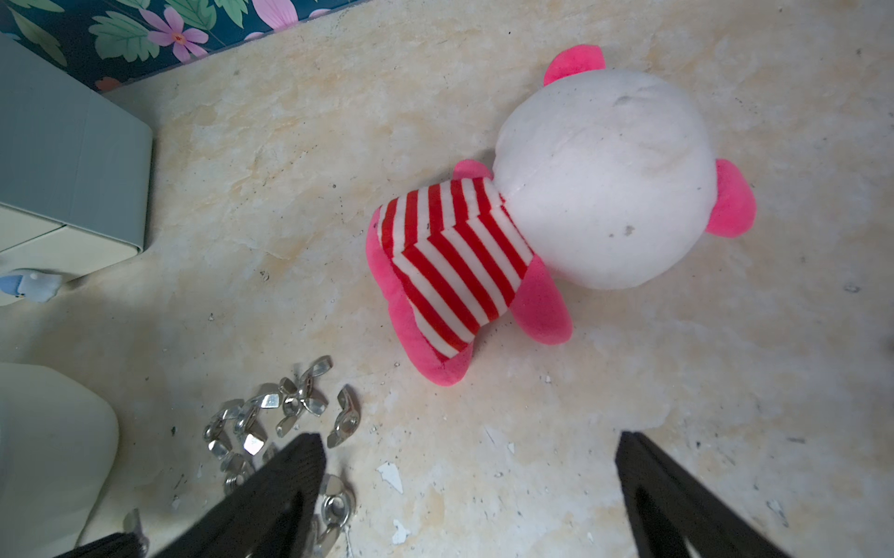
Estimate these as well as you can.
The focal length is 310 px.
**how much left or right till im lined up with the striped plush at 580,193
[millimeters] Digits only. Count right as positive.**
54

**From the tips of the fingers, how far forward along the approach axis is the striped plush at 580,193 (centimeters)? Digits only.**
7.9

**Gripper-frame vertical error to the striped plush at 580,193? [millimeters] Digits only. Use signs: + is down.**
-55

